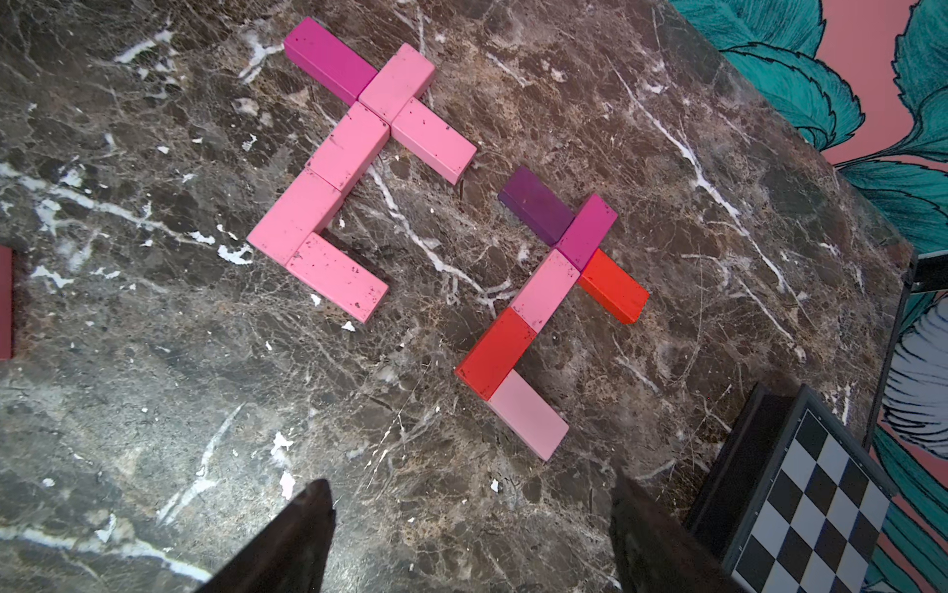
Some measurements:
> What movement along the gripper's own three axes takes its tips to the checkerboard plate at column 822, row 513? Give it in m. A rough figure will do.
right by 0.28 metres, down by 0.17 metres, forward by 0.11 metres
